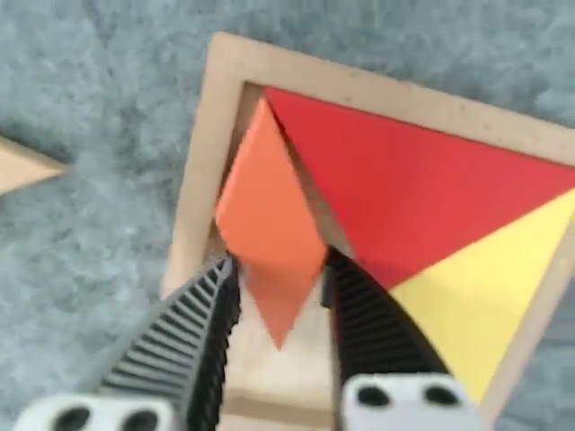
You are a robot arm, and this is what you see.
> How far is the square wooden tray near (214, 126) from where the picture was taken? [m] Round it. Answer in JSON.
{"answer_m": 0.11}
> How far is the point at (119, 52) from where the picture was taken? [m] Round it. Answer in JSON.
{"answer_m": 0.11}
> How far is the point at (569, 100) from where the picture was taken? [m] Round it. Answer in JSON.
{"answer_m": 0.12}
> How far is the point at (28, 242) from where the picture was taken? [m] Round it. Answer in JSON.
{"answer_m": 0.12}
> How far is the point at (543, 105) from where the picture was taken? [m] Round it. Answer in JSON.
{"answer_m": 0.12}
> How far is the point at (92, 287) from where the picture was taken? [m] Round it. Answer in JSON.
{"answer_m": 0.13}
